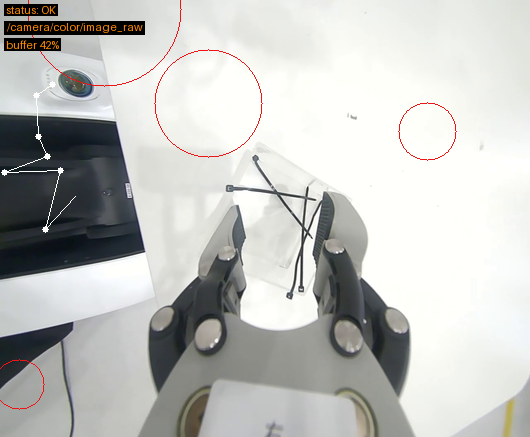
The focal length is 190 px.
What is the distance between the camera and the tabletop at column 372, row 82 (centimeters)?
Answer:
19.4
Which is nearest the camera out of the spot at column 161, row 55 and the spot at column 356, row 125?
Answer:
spot at column 161, row 55
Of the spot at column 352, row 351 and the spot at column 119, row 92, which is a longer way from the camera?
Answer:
spot at column 119, row 92
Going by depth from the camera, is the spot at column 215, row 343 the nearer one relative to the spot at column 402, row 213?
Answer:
yes
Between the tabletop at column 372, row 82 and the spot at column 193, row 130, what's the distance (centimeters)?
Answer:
18.7
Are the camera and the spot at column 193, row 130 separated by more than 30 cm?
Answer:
no
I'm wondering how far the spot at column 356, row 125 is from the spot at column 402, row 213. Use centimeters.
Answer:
12.2
